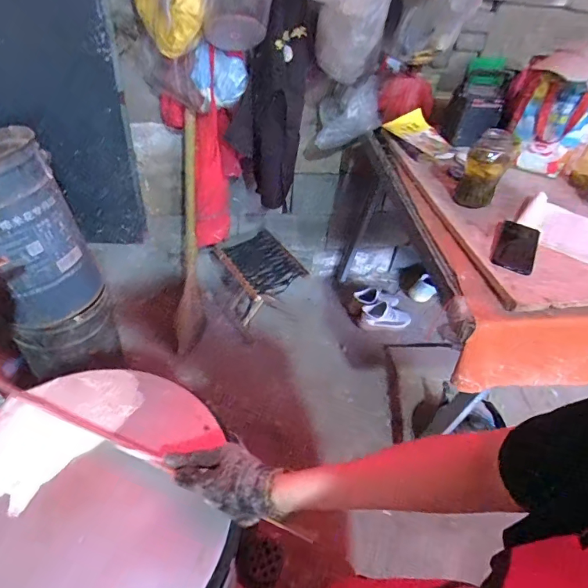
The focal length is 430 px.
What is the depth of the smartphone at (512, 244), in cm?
92.2
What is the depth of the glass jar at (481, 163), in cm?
102.2
